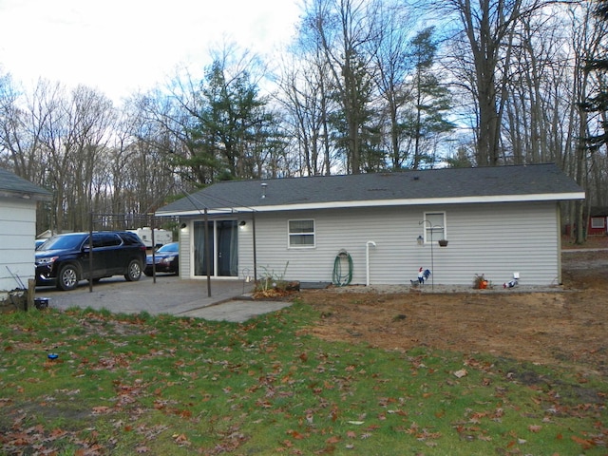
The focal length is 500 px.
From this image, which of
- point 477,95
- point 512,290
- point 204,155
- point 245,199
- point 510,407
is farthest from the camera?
point 204,155

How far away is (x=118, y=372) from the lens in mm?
5562

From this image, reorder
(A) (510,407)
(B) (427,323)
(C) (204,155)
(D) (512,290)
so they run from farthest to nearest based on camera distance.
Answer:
(C) (204,155), (D) (512,290), (B) (427,323), (A) (510,407)

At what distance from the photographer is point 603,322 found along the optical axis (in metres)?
8.42

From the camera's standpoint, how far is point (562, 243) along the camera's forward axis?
35.7 metres

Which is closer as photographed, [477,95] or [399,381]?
[399,381]

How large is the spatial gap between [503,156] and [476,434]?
29.4 m

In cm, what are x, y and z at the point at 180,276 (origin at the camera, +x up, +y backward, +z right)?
(-165, -1698, -418)

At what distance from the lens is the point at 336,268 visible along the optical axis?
1498 cm

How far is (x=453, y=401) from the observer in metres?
4.66

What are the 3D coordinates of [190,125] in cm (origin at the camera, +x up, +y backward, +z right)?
(633, -3123, -703)

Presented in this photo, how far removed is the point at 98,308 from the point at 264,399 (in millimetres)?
6585

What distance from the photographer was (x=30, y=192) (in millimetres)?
9734

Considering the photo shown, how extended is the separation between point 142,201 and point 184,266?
75.7 ft

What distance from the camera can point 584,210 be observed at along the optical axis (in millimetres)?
45312

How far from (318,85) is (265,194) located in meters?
16.2

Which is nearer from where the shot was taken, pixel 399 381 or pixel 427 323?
pixel 399 381

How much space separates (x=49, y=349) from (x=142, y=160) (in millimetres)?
33120

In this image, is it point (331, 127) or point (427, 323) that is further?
point (331, 127)

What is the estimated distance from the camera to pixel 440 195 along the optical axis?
45.0 ft

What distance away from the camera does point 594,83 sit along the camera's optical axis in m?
25.5

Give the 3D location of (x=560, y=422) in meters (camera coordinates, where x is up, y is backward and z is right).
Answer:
(-1.59, -4.13, 2.11)

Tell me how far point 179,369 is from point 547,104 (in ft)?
101
